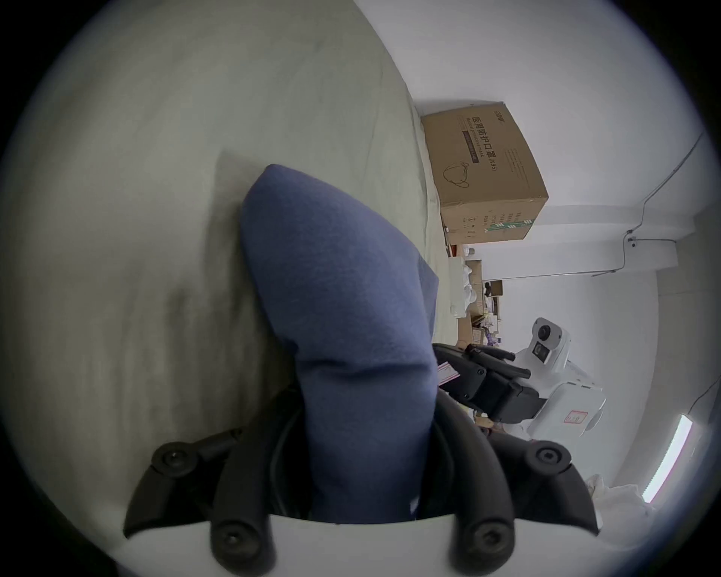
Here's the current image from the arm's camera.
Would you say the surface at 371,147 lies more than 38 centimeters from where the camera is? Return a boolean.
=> False
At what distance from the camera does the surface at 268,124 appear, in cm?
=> 8 centimeters
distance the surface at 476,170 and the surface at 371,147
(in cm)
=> 82 centimeters
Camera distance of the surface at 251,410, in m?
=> 0.07 meters
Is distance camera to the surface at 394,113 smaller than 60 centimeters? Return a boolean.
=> True
